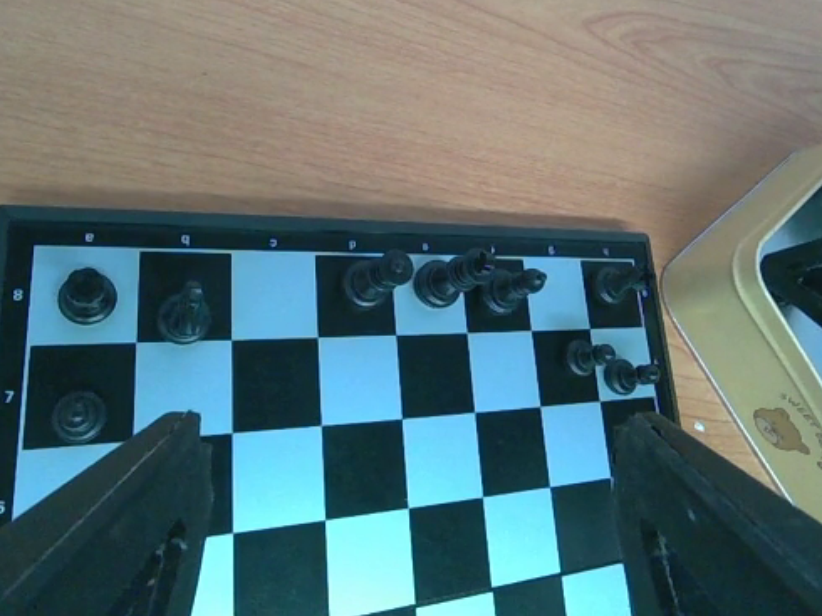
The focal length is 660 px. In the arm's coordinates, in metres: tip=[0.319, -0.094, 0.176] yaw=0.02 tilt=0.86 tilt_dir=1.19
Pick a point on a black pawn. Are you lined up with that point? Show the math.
Black pawn: pixel (183, 319)
Going straight down, the gripper lands at: (235, 452)
Error right in the image ≈ -0.022 m
Error up in the image ≈ 0.040 m
Image right, in the arm's axes = (cos(yaw), sin(yaw)) = (cos(0.02), sin(0.02)) = (1.000, 0.020)
Image up, in the arm's axes = (-sin(yaw), cos(yaw)) = (-0.020, 1.000)
Move = error right · image right + error up · image up = -0.022 · (1.000, 0.020) + 0.040 · (-0.020, 1.000) = (-0.023, 0.040) m
Target = tip + move = (0.319, -0.094) + (-0.023, 0.040) = (0.296, -0.054) m
Distance to move = √((-0.023)² + 0.040²) = 0.046 m
Lined up (within 0.02 m)? 0.046 ≥ 0.02, so no
